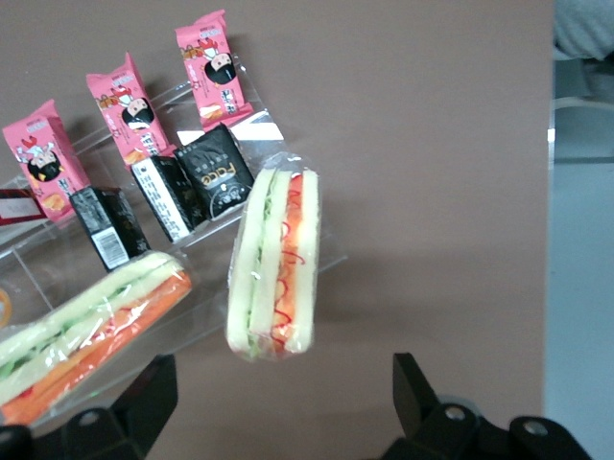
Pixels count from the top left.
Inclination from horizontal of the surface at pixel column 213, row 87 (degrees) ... 3 deg
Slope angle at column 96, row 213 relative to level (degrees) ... 2 deg
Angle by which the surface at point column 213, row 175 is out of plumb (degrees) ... 88 deg
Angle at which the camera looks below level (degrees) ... 85 deg
